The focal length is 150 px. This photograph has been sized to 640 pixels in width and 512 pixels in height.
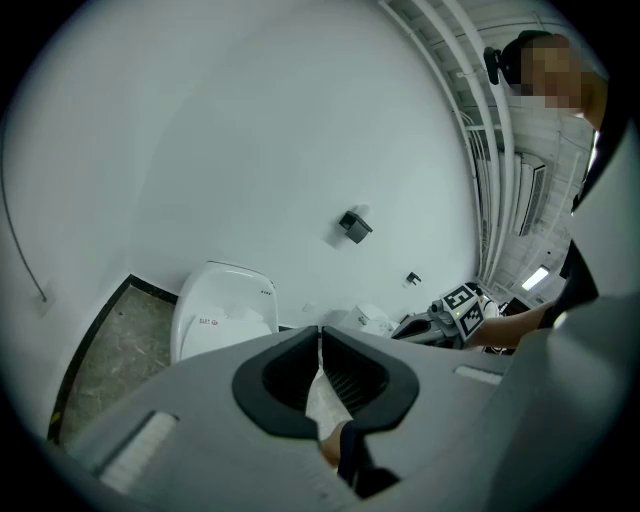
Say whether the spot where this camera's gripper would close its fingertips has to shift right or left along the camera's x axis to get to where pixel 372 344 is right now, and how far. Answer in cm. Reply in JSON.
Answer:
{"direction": "right", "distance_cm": 2.2}

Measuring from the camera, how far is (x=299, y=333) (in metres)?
0.093

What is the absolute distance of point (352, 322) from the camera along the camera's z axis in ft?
3.589

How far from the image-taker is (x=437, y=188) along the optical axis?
114.2cm

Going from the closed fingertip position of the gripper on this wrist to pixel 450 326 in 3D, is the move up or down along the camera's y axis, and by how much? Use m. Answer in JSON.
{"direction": "down", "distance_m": 0.092}

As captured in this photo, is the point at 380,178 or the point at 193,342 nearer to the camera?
the point at 193,342

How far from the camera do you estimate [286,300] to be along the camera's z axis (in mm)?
1072

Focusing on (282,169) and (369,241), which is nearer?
(282,169)

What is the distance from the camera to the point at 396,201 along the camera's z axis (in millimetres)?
1033

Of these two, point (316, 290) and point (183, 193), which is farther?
point (316, 290)

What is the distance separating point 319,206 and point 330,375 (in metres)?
0.844

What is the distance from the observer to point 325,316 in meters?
1.314

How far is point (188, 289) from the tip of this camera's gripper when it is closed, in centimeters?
55.8

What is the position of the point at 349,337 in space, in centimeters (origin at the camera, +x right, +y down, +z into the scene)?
(1.9, 5.2, 8.5)

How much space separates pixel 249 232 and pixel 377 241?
2.994ft

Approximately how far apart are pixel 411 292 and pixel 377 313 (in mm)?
952

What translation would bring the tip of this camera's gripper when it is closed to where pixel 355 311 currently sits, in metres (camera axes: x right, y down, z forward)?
(0.281, 0.403, 1.012)

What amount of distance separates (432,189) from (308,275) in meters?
1.333

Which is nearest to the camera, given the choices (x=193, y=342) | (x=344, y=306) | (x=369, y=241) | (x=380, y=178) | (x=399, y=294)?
(x=193, y=342)

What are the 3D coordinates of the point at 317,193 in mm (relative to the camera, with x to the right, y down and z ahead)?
(-7, -339, 816)

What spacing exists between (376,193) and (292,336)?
1.055m

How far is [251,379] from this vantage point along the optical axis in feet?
0.152

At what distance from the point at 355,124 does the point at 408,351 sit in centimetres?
102.9

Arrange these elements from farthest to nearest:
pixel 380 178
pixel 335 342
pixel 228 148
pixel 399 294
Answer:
pixel 399 294 > pixel 380 178 > pixel 228 148 > pixel 335 342

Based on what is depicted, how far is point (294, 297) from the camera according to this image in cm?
108.5

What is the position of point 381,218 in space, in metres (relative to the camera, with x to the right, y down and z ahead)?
(0.463, -0.259, 1.049)

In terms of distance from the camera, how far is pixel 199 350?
13.95 inches
